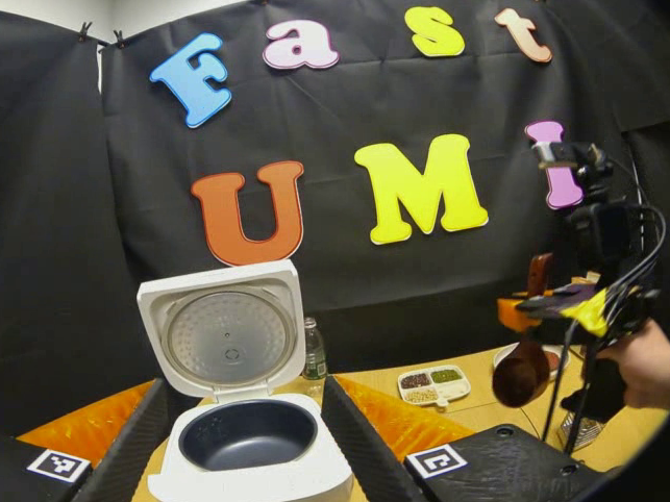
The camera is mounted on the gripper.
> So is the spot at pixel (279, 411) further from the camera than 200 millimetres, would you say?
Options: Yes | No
Yes
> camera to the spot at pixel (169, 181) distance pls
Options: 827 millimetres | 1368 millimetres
827 millimetres
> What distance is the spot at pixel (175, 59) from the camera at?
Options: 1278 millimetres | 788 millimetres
788 millimetres
